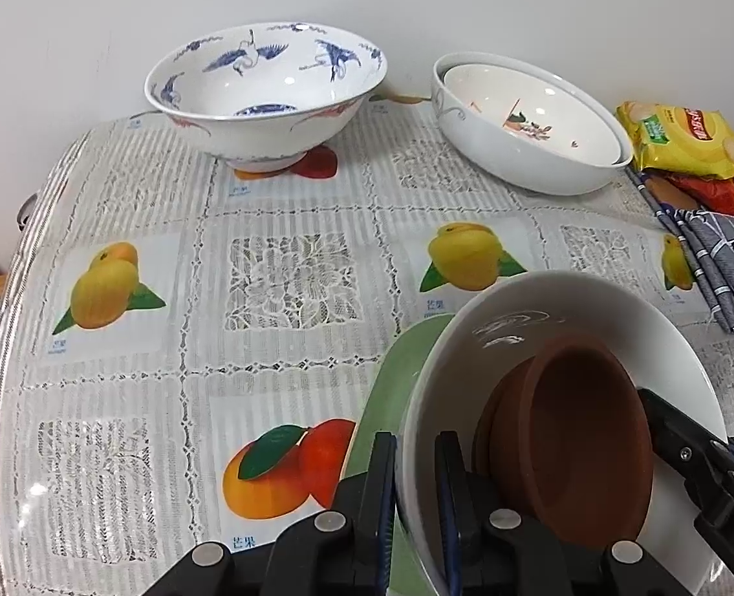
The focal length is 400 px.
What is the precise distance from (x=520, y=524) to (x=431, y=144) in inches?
13.26

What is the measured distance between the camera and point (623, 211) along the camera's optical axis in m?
0.344

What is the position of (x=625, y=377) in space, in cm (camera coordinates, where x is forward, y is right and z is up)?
(11.2, 8.7, -2.5)

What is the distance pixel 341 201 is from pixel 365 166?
4.8 cm

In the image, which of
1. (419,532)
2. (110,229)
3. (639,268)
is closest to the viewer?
(419,532)

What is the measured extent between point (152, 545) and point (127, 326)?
0.127 meters

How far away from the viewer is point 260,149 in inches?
9.51

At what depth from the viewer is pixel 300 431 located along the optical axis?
0.635 feet

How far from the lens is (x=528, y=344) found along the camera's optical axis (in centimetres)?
12.5

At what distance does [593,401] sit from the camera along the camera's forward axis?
0.376ft

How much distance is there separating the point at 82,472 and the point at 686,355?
290 mm

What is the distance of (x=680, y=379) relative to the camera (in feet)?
0.366

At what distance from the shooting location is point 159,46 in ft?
0.957

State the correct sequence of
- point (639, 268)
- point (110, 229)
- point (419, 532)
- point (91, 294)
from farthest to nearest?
point (639, 268)
point (110, 229)
point (91, 294)
point (419, 532)

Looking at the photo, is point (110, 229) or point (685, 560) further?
point (110, 229)

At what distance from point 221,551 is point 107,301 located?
21.5 cm

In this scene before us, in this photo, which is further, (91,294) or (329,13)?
(329,13)

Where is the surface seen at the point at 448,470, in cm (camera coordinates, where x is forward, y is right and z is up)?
(8.8, 1.9, -4.1)

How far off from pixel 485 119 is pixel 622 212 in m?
0.199

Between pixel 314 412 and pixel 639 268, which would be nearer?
pixel 314 412

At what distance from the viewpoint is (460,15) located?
321 millimetres

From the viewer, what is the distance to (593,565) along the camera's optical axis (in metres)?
0.056

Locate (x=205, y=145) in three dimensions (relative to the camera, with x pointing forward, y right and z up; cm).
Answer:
(23.7, -10.9, 10.3)
